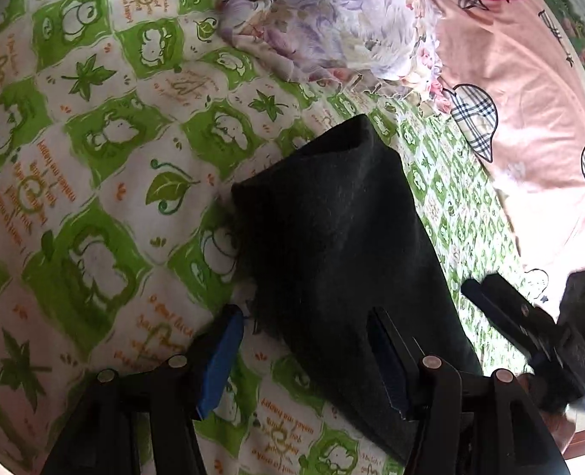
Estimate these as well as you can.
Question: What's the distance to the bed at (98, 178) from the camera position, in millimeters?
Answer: 82 millimeters

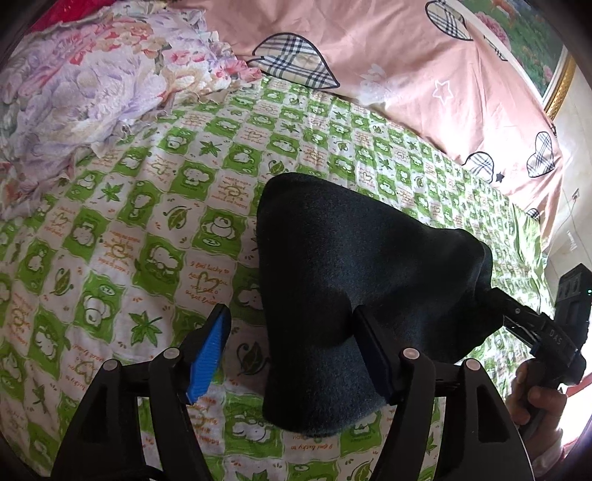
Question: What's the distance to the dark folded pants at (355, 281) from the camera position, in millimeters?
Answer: 127 millimeters

